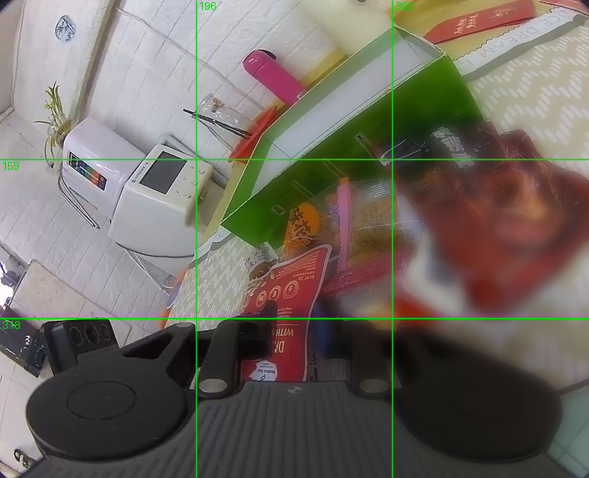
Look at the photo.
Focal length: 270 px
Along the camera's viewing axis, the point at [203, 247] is 0.618 m out.
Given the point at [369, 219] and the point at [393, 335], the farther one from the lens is the point at [369, 219].
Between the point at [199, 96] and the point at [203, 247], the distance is 0.452 m.
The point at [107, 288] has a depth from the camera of 0.928 m.
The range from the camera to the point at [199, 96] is 0.692 m.
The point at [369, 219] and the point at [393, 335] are 0.100 m apart.
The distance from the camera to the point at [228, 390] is 0.054 m.
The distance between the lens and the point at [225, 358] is 0.067 m.
